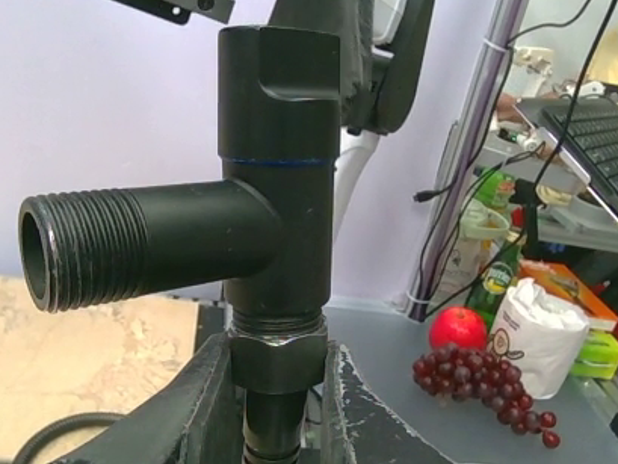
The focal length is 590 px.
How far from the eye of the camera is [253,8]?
0.714 metres

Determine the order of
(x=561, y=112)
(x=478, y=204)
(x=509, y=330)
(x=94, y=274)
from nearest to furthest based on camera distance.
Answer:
1. (x=94, y=274)
2. (x=561, y=112)
3. (x=509, y=330)
4. (x=478, y=204)

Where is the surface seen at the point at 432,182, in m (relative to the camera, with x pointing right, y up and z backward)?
(0.182, 0.073, -0.868)

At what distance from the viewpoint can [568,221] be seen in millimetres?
1406

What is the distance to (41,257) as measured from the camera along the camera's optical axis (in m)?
0.098

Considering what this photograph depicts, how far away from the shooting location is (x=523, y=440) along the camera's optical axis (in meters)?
0.696

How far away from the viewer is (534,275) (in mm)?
933

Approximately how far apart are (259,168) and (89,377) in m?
0.617

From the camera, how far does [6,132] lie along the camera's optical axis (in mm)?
784

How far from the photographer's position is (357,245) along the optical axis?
2.961 ft

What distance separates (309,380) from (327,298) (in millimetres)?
19

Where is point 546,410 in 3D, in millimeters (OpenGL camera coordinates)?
(313, -235, -763)

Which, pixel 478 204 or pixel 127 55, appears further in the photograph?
pixel 478 204

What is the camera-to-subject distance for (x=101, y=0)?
0.728m

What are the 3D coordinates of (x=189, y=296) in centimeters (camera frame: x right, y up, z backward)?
(-18.1, -9.9, -89.6)

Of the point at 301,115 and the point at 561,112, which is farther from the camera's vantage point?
the point at 561,112

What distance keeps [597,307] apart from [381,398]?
1.346 feet

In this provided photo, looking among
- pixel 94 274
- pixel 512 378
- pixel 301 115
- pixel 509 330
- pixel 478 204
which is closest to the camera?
pixel 94 274

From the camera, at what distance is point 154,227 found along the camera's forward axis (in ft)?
0.342

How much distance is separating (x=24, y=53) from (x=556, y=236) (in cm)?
115.3

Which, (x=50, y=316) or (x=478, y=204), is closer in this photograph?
(x=50, y=316)

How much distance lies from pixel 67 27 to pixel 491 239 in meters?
0.676

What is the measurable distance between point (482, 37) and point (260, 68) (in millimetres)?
749
